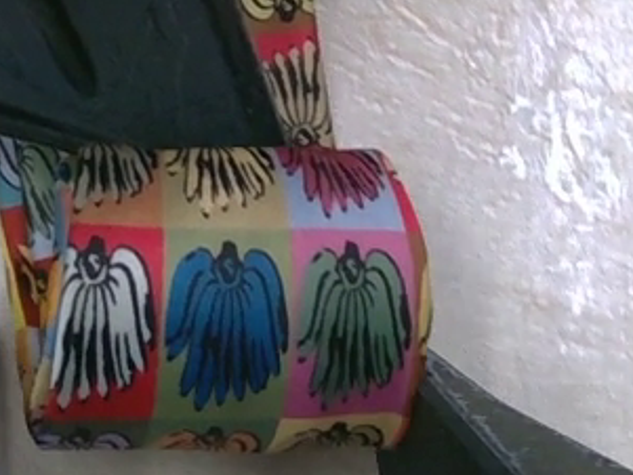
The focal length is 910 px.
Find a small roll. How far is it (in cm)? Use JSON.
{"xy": [230, 288], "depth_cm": 11.0}
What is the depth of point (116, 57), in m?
0.116
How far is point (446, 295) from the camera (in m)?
0.156
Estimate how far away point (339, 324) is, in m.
0.111
